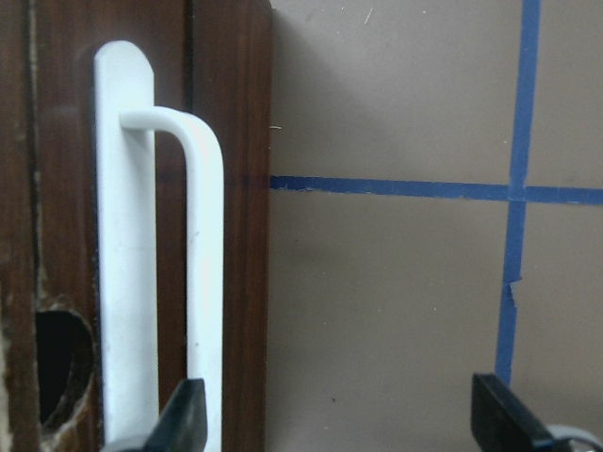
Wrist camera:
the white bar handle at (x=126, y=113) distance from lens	0.14 metres
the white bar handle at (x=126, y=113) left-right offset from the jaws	0.07 metres to the left
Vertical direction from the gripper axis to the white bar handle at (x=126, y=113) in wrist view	Up
